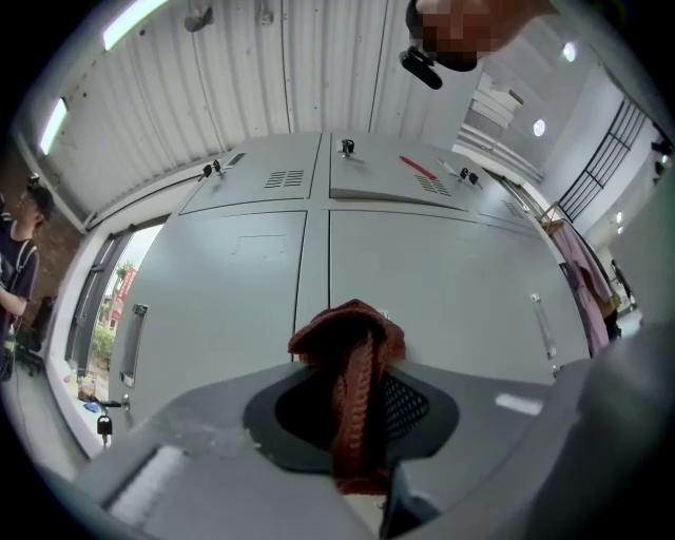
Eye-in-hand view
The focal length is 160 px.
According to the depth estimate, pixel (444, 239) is 20 centimeters from the camera.
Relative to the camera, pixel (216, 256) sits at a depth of 16 centimeters.
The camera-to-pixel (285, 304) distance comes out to 14 centimeters.
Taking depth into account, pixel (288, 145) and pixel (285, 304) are 42 centimeters apart.
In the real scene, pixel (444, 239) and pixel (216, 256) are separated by 30 centimeters, point to point.
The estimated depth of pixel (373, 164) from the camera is 28 centimeters.
